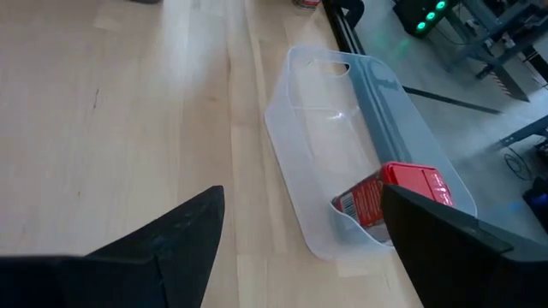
How far do the fingertips need to slide left or right to match up with the red-lidded block?
A) 10.8cm right
B) 10.8cm left
A
